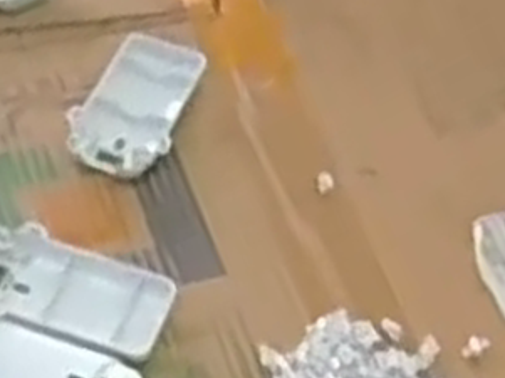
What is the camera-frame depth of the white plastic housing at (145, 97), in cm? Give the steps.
Edges: (161, 37), (100, 173)
Physical size across the line of sight ~ 7.8 cm
Apparent size = sqrt((161 - 100)**2 + (173 - 37)**2) = 149 px
Focal length ~ 1310 px
Depth = focal length * physical size / apparent size = 1310 * 7.8 / 149 = 68.6 cm
